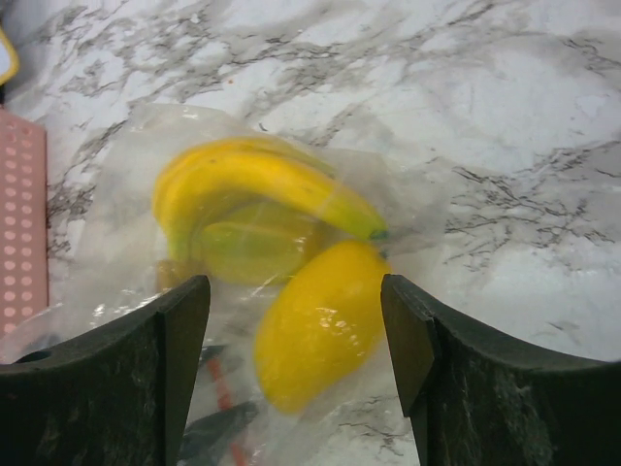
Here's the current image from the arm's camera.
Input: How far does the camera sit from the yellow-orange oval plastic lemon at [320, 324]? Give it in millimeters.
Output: 215 millimeters or so.
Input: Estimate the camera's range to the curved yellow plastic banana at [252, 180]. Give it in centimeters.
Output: Its depth is about 23.6 centimeters.
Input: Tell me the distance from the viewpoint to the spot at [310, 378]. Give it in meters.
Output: Looks like 0.220 meters.
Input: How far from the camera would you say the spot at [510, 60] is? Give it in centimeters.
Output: Its depth is about 25.1 centimeters.
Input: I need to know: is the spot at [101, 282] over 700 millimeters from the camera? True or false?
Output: false
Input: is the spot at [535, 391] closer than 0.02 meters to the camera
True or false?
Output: false
